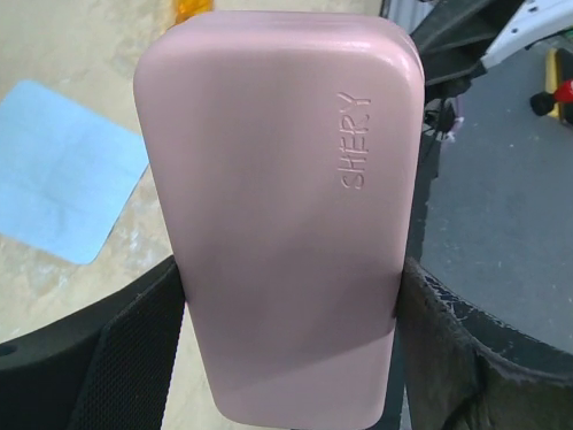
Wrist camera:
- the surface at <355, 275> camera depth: 124 mm
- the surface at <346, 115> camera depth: 96 mm
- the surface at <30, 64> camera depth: 437 mm
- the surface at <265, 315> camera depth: 136 mm
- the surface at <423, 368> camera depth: 105 mm
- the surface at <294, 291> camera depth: 129 mm
